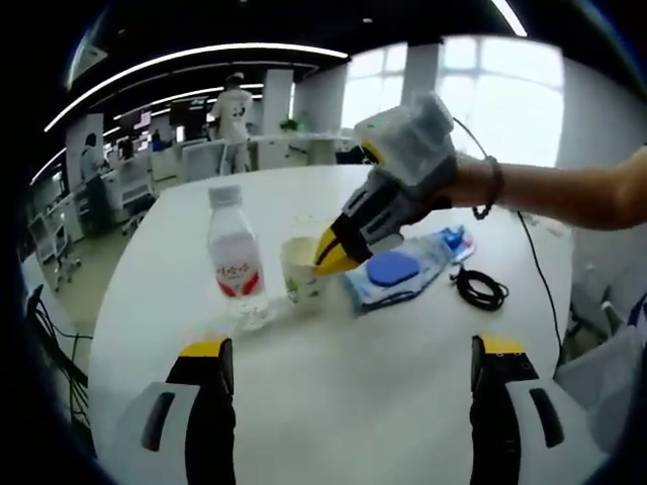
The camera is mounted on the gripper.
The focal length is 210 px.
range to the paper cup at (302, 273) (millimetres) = 235
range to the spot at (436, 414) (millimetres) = 163
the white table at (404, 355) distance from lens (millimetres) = 231
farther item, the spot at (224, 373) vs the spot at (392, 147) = spot at (392, 147)
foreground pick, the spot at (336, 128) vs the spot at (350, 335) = spot at (350, 335)
